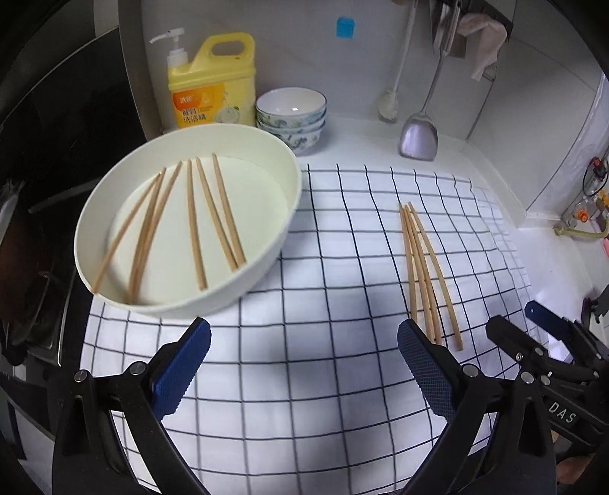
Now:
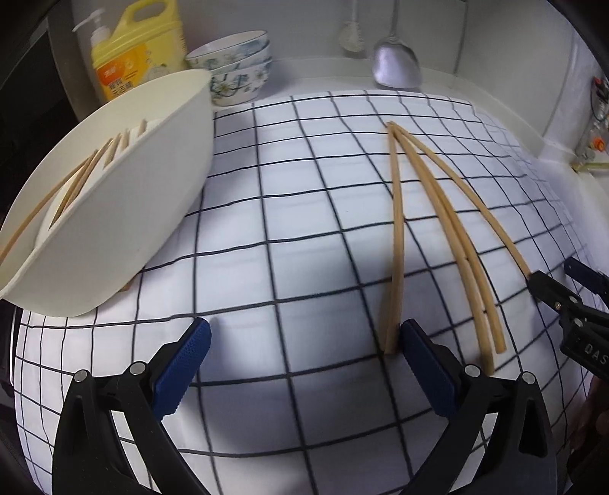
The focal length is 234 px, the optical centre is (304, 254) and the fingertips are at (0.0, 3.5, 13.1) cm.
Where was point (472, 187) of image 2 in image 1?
[448, 260]
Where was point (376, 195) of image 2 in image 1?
[387, 264]
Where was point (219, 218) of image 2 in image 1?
[294, 268]
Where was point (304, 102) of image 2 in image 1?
[346, 174]
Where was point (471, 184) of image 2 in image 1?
[447, 258]
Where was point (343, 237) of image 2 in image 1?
[365, 290]
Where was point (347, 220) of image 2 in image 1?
[368, 279]
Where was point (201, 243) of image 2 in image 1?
[284, 282]
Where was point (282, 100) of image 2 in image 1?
[331, 168]
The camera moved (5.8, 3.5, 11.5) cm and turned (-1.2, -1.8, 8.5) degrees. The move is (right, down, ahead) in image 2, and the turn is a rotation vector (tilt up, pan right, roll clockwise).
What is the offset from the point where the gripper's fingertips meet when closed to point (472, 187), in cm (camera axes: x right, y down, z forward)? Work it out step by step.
Match in image 1: (448, 260)
Lens distortion: too large to triangulate
Depth by eye: about 17.3 cm
Right of the camera: about 16.0 cm
Down from the camera: about -6.4 cm
Offset = (right, down, depth) - fingertips = (16.0, -6.4, 17.3) - (0.0, 3.5, 13.1) = (16.0, -9.9, 4.2) cm
Between the fingers? no
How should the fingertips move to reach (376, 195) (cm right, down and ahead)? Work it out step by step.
Match in image 1: (387, 264)
Lens distortion: too large to triangulate
Depth by eye: about 16.3 cm
Right of the camera: about 5.3 cm
Down from the camera: about -4.4 cm
Offset = (right, down, depth) - fingertips = (5.3, -4.4, 16.3) - (0.0, 3.5, 13.1) = (5.3, -7.9, 3.2) cm
Between the fingers? no
